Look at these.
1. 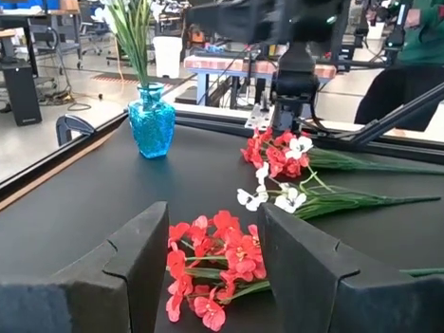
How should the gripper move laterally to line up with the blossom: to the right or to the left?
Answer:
Right.
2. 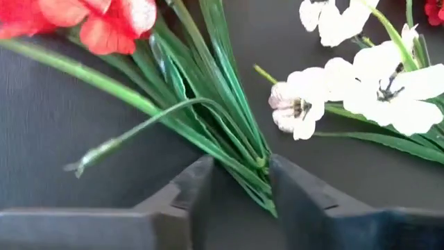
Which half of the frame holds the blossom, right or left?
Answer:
Right.
